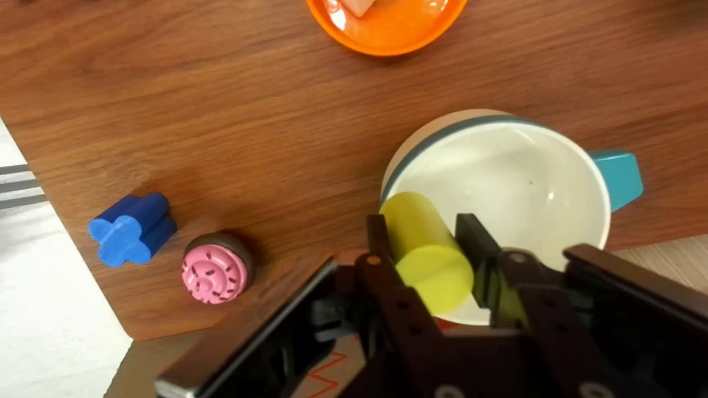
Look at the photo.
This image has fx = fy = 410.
Does nudging the blue block located at (131, 230) toward the left edge of the picture mean closing in on the teal handle sideways?
Answer: No.
From the camera's view, can you rule out the blue block located at (131, 230) being to the left of the teal handle?
Answer: No.
In a nearest-first ordering of the teal handle and the yellow cylinder located at (433, 267) by distance from the camera, would placing the yellow cylinder located at (433, 267) second be wrong or correct?
Answer: Wrong.
Suppose you list the objects from nearest to farthest relative to the camera. Is the yellow cylinder located at (433, 267) listed earlier than the teal handle?
Answer: Yes.
